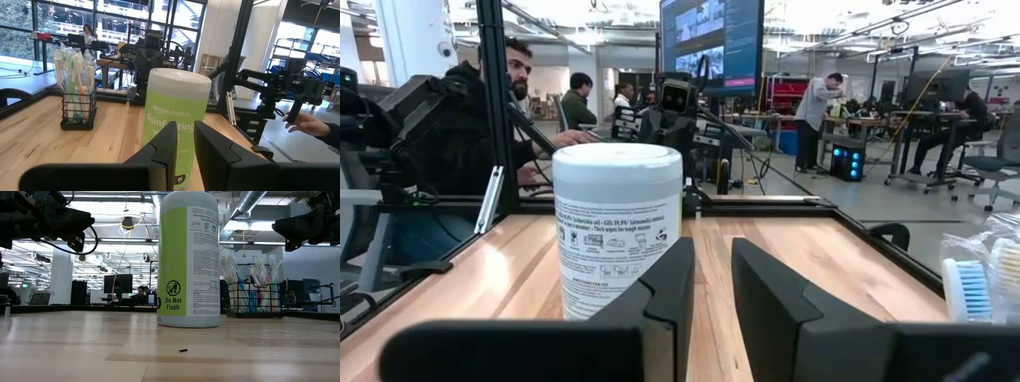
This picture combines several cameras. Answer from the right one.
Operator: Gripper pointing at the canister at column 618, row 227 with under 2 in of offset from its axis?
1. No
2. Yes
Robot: 1.
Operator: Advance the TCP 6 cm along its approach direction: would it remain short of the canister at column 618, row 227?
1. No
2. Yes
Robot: 2.
